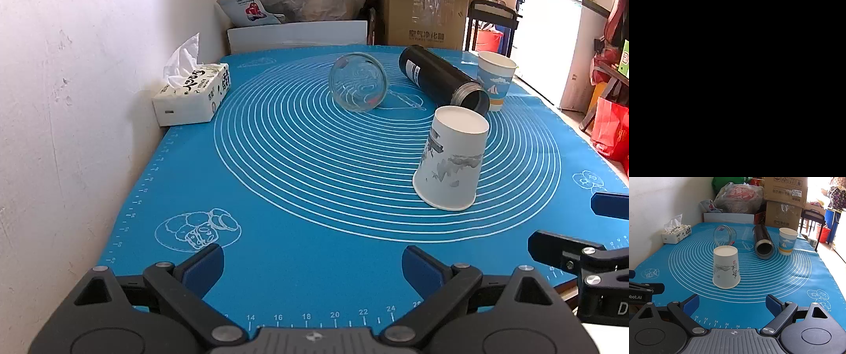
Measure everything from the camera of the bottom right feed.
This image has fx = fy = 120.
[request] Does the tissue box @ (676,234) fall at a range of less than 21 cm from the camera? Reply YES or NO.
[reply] NO
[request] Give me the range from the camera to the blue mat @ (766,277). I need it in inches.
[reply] Looks like 11.5 in.
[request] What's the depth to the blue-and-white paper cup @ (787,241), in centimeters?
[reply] Maybe 36.0 cm.
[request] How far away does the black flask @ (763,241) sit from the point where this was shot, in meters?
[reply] The camera is 0.340 m from the black flask @ (763,241).
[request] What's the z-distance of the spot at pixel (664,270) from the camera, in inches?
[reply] Approximately 11.9 in.
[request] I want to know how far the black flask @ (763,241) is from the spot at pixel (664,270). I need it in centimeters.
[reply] The distance is about 30.9 cm.
